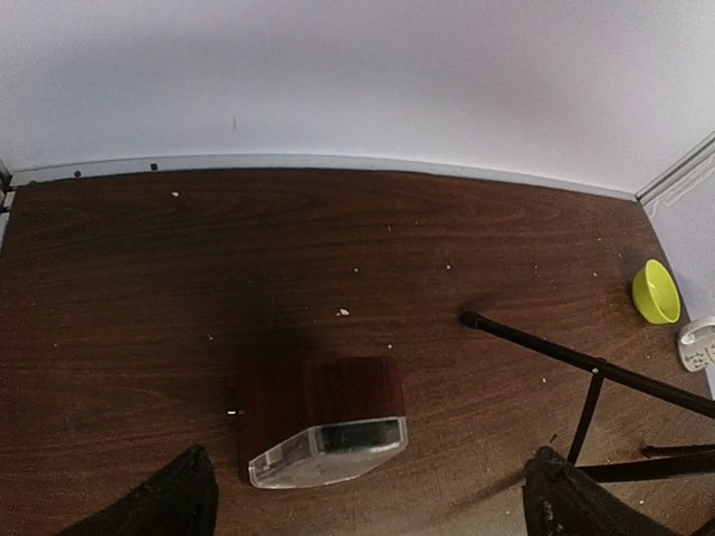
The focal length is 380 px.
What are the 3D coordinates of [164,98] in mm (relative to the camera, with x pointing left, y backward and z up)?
(200, -307, 179)

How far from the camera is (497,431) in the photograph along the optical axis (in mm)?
358

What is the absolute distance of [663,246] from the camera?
2.318 ft

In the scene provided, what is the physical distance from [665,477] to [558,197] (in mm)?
470

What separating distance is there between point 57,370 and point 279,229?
259 mm

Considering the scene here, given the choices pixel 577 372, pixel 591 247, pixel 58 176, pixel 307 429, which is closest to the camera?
pixel 307 429

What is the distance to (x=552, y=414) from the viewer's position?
0.388 m

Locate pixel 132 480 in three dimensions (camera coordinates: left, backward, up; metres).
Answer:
(0.191, -0.236, -0.164)

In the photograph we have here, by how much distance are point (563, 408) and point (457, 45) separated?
42.7 centimetres

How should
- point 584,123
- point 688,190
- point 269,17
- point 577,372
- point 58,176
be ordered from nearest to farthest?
point 269,17 < point 58,176 < point 577,372 < point 584,123 < point 688,190

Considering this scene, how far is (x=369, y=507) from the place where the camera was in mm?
290

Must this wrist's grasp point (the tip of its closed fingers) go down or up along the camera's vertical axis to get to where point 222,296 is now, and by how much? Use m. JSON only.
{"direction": "up", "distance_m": 0.037}

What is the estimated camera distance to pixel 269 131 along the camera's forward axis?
389 mm

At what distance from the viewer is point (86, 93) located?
0.866 ft

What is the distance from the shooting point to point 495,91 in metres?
0.392

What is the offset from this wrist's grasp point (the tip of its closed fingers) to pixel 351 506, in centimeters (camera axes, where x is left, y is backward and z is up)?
(1.4, -19.3, -14.4)

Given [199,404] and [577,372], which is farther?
[577,372]

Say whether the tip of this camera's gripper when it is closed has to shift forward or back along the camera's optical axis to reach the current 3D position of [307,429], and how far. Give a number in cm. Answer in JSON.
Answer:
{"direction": "forward", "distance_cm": 3.2}

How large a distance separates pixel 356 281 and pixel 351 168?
0.154 meters

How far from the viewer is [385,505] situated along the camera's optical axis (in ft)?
0.967

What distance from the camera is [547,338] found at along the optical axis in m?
0.431

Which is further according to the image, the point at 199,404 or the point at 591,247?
the point at 591,247

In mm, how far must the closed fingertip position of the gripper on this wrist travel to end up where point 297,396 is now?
50

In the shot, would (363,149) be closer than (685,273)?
Yes

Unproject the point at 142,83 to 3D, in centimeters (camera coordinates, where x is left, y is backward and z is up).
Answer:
(21.3, -28.1, 18.7)

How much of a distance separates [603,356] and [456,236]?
279 millimetres

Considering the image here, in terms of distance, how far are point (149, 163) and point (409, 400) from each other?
14.83 inches
